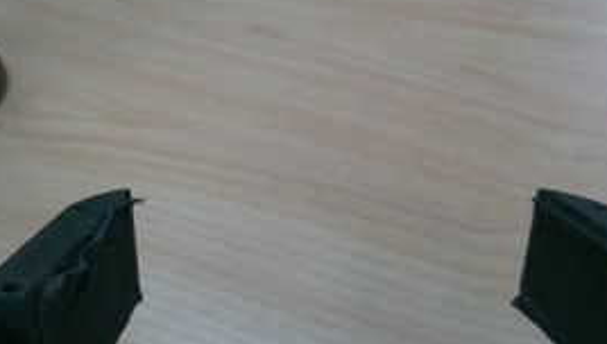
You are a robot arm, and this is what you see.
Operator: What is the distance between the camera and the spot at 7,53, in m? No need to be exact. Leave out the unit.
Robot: 0.27
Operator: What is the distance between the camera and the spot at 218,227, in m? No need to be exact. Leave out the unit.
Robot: 0.18
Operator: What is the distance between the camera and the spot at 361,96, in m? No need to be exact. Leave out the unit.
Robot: 0.23
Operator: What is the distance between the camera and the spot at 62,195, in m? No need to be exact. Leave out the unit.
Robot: 0.19
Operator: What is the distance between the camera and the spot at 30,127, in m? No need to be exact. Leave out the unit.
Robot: 0.22
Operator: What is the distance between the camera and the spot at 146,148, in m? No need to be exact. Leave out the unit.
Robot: 0.21
